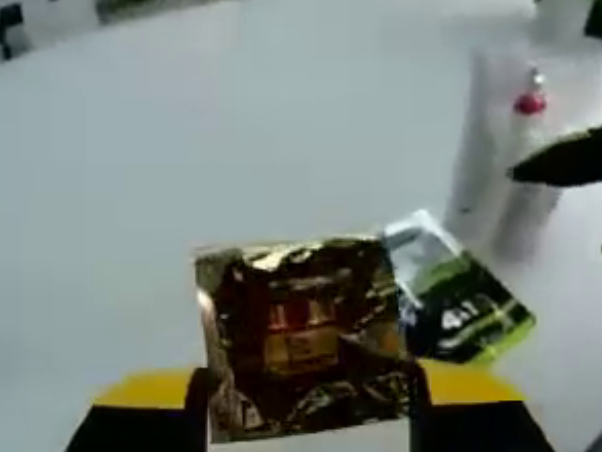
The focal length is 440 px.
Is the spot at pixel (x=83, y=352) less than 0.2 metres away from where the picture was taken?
nope
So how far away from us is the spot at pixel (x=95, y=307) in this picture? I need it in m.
about 0.348 metres
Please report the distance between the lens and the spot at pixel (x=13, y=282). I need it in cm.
about 36.3 centimetres
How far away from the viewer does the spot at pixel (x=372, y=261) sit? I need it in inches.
about 5.5 inches
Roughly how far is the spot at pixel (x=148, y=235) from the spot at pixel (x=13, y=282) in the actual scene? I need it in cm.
about 15.3 centimetres
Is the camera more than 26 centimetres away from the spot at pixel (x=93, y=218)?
yep
